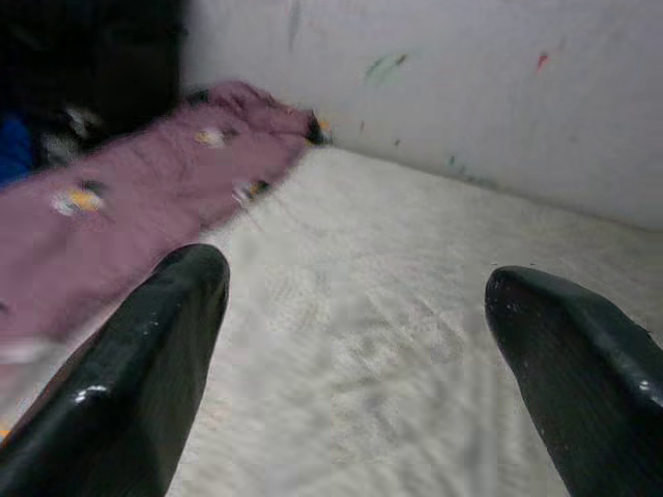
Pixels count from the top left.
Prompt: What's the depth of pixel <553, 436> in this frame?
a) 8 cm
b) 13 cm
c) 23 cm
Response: a

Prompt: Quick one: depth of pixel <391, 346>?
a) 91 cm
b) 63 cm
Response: b

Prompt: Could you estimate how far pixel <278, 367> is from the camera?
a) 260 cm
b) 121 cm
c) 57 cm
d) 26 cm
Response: c

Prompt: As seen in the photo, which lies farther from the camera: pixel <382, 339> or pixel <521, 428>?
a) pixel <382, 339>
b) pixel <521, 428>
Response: a

